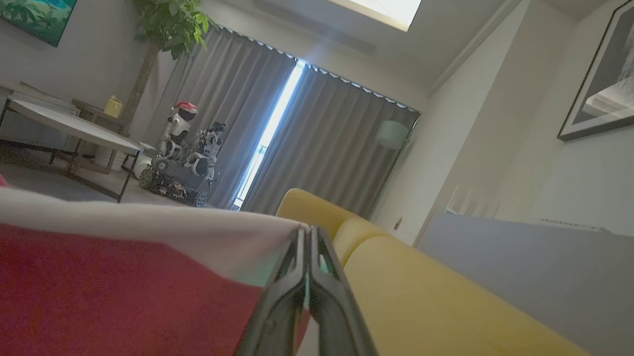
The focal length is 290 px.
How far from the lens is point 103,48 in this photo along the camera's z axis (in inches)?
108.10

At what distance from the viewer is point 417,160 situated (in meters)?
2.51

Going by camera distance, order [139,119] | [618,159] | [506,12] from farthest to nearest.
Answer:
1. [139,119]
2. [506,12]
3. [618,159]

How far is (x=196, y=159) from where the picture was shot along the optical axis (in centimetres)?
322.7

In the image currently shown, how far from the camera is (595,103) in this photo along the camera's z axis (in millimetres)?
1165

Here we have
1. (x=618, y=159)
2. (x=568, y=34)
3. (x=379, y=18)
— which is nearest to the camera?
(x=618, y=159)

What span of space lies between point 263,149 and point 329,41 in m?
1.49

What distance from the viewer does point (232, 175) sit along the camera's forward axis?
3623mm

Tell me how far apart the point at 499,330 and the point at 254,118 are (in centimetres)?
361.6

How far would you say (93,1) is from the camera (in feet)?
8.20

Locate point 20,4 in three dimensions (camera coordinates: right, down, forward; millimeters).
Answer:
(-1988, -1178, 1917)

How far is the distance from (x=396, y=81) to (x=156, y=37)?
2641 millimetres

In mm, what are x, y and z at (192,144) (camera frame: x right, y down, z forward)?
(-1431, -378, 3385)

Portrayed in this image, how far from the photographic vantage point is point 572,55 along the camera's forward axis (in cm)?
155.4

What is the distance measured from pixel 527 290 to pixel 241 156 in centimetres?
333.4

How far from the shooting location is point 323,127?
12.024ft

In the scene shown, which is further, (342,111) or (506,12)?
(342,111)

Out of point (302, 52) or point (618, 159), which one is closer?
point (618, 159)

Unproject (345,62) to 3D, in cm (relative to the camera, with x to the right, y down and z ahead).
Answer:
(33.5, -135.7, 366.7)

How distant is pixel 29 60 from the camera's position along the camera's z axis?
2.16 m

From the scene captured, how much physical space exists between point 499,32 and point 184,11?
278.4 centimetres

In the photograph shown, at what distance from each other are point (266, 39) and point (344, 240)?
116.28 inches

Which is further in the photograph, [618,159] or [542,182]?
[542,182]
